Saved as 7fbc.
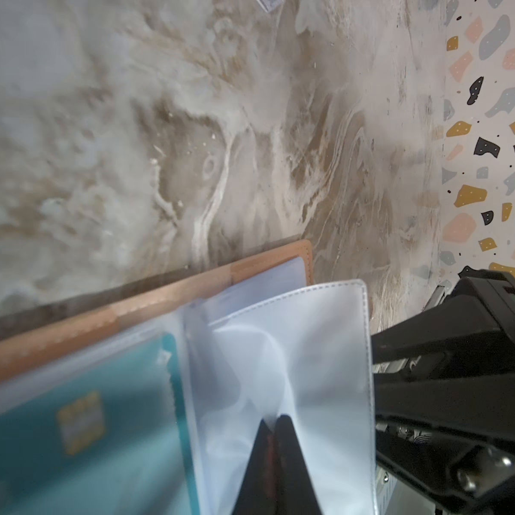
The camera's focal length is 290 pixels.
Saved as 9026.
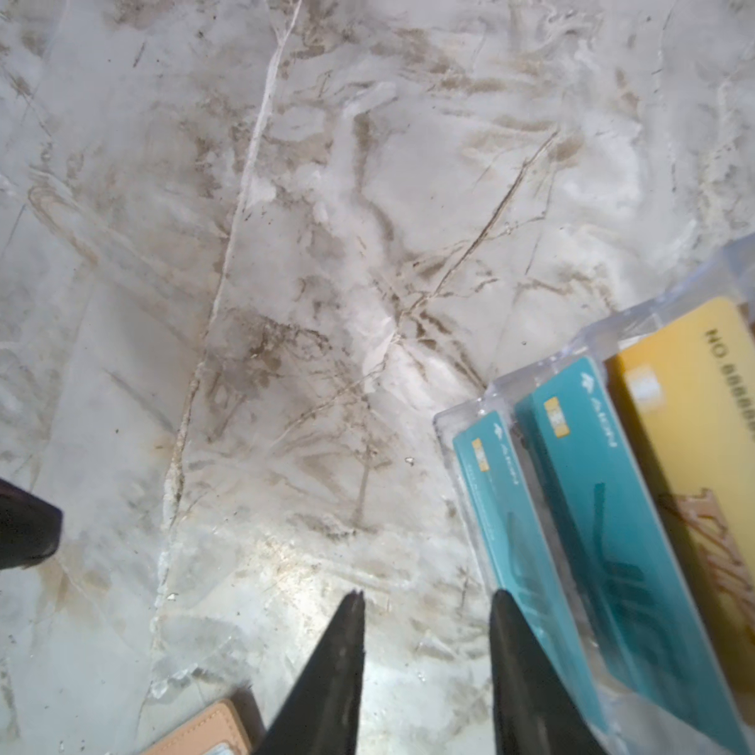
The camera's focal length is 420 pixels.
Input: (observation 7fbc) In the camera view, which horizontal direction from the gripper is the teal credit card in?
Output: Left.
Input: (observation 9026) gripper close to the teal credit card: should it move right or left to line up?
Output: Right.
